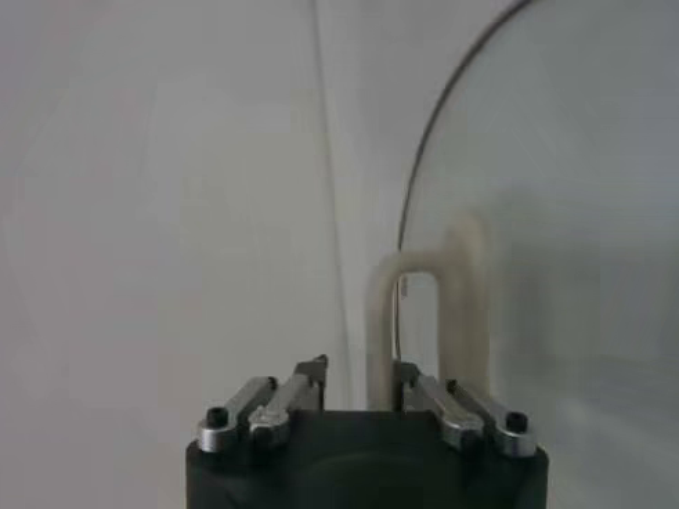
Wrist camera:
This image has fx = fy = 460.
quick check: the surface at (180, 443) or the cover at (584, 249) closer to cam? -> The cover at (584, 249)
Kindly provide the distance between the cover at (584, 249) and the surface at (419, 137). Roughly is fine. -> ~155 mm
How far are the surface at (226, 267) and the surface at (616, 168) from each other? Roughly is fine. -> ~444 mm
Let me know the depth of the surface at (616, 168). Roughly is fine. -> ~164 mm
